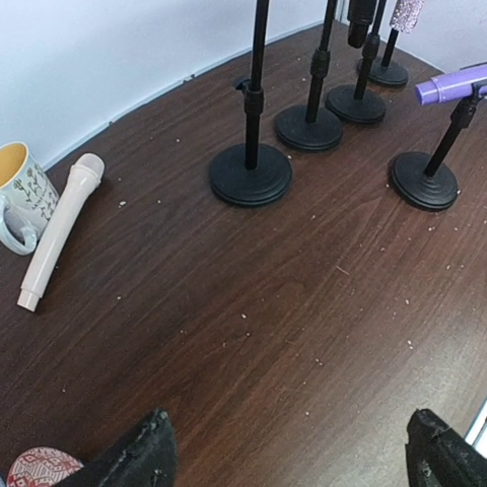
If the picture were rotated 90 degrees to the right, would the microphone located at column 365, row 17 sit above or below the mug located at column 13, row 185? below
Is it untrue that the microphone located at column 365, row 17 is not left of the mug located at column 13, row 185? no
